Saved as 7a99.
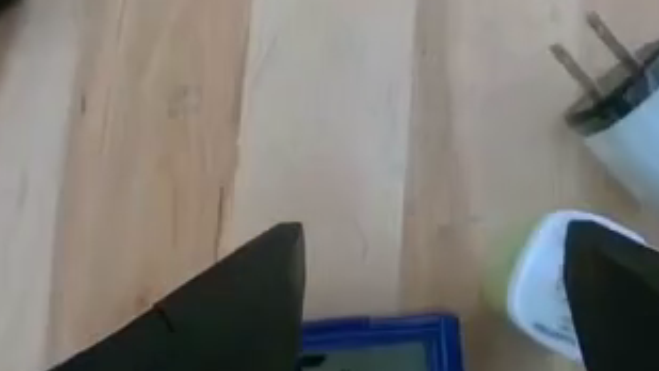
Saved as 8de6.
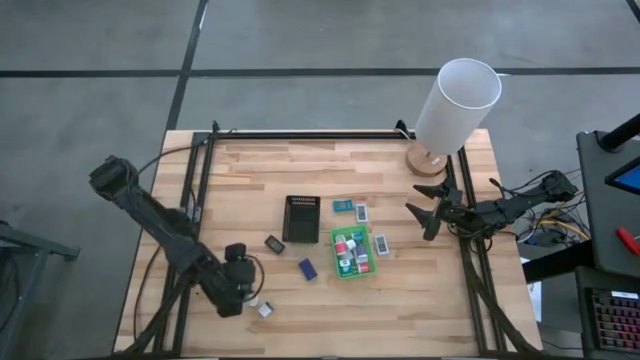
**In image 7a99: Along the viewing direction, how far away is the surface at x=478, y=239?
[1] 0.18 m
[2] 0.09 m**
1

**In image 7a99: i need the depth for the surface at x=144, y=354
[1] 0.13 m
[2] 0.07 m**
2

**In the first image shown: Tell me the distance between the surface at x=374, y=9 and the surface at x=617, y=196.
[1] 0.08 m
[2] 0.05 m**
1

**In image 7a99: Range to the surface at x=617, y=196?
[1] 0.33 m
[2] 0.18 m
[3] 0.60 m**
2

